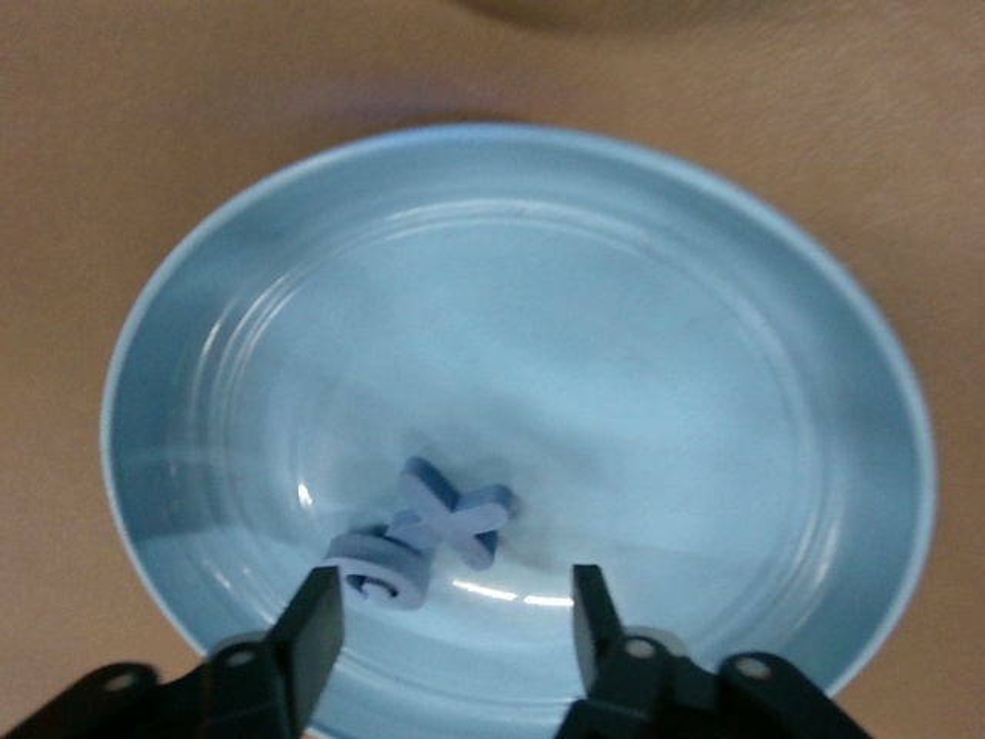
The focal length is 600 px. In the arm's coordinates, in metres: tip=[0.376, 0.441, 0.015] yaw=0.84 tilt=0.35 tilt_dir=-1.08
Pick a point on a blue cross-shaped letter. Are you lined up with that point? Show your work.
Blue cross-shaped letter: at (467, 519)
Going straight down, the gripper lands at: (464, 555)
Error right in the image ≈ 0.002 m
Error up in the image ≈ 0.020 m
Image right, in the arm's axes = (cos(yaw), sin(yaw)) = (cos(0.84), sin(0.84)) = (0.667, 0.745)
Image up, in the arm's axes = (-sin(yaw), cos(yaw)) = (-0.745, 0.667)
Move = error right · image right + error up · image up = 0.002 · (0.667, 0.745) + 0.020 · (-0.745, 0.667) = (-0.014, 0.015) m
Target = tip + move = (0.376, 0.441) + (-0.014, 0.015) = (0.362, 0.456) m
Length of the move = √((-0.014)² + 0.015²) = 0.021 m
Lined up (within 0.02 m)? 0.021 ≥ 0.02, so no
